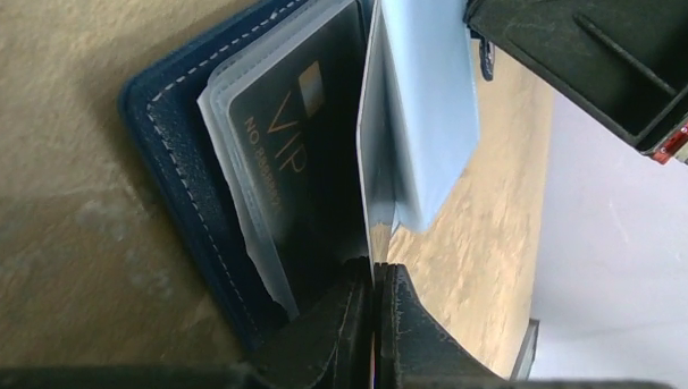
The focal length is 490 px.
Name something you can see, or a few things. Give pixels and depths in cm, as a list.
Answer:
- black VIP card (301,152): 11.7 cm

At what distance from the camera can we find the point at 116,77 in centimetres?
8.6

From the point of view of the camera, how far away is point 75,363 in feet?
0.293

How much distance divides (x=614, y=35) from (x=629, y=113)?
3.1cm

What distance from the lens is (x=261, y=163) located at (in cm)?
10.4

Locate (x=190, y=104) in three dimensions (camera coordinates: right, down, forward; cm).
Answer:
(-2.7, -1.6, 9.2)

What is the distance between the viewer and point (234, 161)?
9.8 centimetres

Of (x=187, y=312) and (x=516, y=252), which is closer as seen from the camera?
(x=187, y=312)

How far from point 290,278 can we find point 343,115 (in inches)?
1.74

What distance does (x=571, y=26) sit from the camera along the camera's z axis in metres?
0.168

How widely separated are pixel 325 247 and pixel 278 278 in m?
0.018

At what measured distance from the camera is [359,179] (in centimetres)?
14.5

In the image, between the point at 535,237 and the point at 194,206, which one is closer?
the point at 194,206

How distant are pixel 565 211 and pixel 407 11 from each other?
556 millimetres

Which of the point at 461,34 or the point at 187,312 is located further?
the point at 461,34

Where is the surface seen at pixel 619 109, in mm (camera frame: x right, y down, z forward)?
(107, -33, 178)

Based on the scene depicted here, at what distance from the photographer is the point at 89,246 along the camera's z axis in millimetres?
88

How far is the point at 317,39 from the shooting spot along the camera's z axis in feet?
0.373
